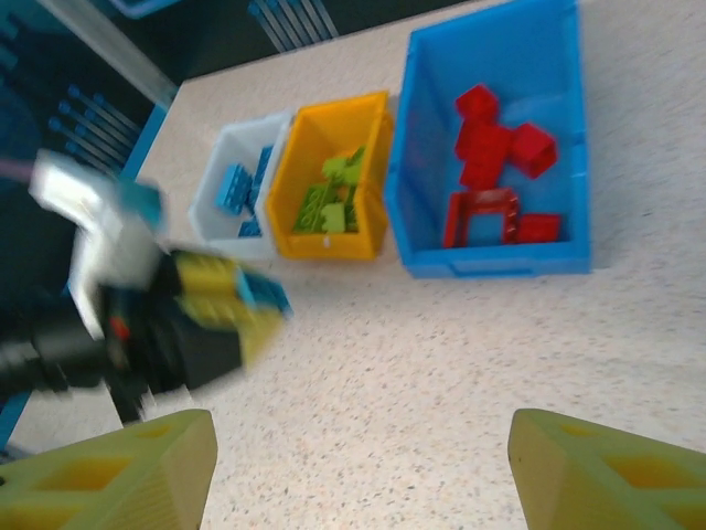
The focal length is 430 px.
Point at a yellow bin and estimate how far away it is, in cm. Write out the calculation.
Pixel: (332, 129)
Endpoints: (323, 258), (334, 101)
Span in the image = √((334 − 323)² + (258 − 101)²) = 157 px
Real span ≈ 18.2 cm
Distance = focal length × real span ÷ span in the image = 430 × 18.2 ÷ 157 = 49.8 cm
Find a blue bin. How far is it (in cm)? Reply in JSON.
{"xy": [519, 46], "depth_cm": 41.6}
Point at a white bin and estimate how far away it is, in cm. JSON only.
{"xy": [241, 142], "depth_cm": 58.4}
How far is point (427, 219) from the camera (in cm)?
41.3
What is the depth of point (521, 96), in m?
0.464
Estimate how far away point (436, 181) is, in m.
0.441
